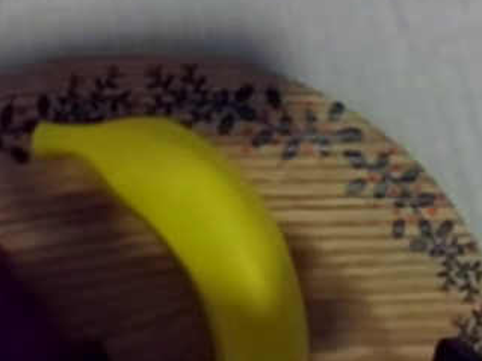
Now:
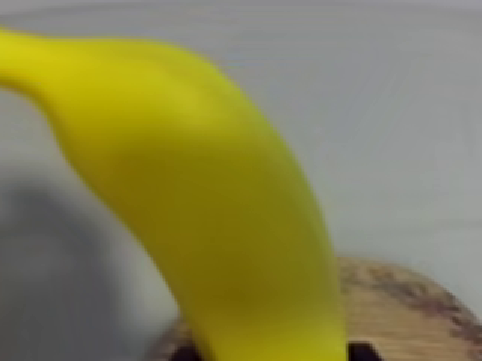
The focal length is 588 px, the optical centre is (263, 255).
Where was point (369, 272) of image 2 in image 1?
[151, 72]
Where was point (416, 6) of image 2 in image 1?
out of view
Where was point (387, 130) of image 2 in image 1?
out of view
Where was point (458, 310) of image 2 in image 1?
[364, 131]
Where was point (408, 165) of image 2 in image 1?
out of view
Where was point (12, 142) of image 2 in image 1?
out of view
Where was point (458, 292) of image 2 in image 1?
[364, 94]
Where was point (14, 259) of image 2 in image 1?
out of view
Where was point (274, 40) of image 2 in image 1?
out of view
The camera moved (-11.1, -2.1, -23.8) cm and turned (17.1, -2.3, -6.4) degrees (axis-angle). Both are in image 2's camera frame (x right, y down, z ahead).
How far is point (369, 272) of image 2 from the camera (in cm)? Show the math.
In image 1: (151, 72)
Lens distortion: too large to triangulate
Depth ≈ 45.5 cm
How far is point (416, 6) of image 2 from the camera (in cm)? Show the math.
In image 1: out of view, so can't triangulate
Depth ≈ 52.4 cm
